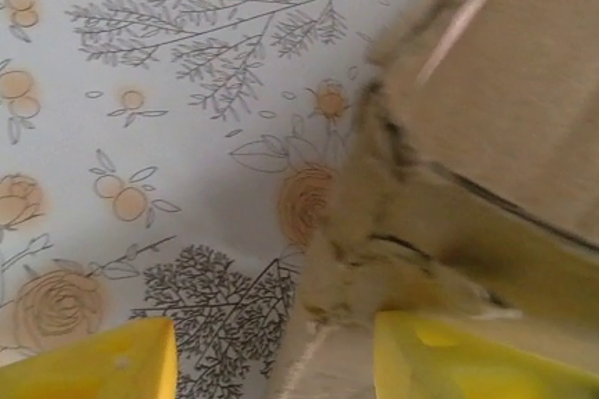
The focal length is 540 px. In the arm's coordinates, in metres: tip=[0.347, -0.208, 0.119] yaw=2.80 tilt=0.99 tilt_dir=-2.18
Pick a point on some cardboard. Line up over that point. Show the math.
Cardboard: at (519, 198)
Where the gripper would land: (161, 382)
Error right in the picture ≈ 0.016 m
Error up in the picture ≈ 0.012 m
Picture right, in the arm's axes = (cos(yaw), sin(yaw)) = (cos(2.80), sin(2.80)) = (-0.942, 0.335)
Picture up, in the arm's axes = (-sin(yaw), cos(yaw)) = (-0.335, -0.942)
Move = error right * picture right + error up * picture up = 0.016 * (-0.942, 0.335) + 0.012 * (-0.335, -0.942) = (-0.019, -0.006) m
Target = tip + move = (0.347, -0.208) + (-0.019, -0.006) = (0.328, -0.214) m
Distance to move = sqrt((-0.019)^2 + (-0.006)^2) = 0.01992 m
Lined up to begin with (within 0.02 m)? 0.01992 < 0.02, so yes
